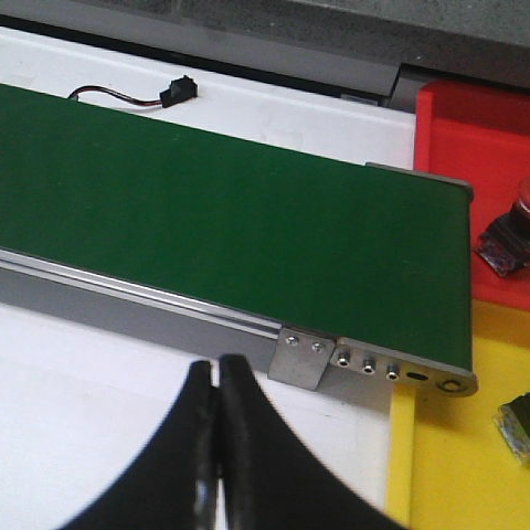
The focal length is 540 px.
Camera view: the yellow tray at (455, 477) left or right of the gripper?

Right.

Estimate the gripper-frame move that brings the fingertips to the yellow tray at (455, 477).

14.7 cm to the right, 17.6 cm down, 16.5 cm forward.

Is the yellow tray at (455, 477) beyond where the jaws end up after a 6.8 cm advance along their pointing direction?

Yes.

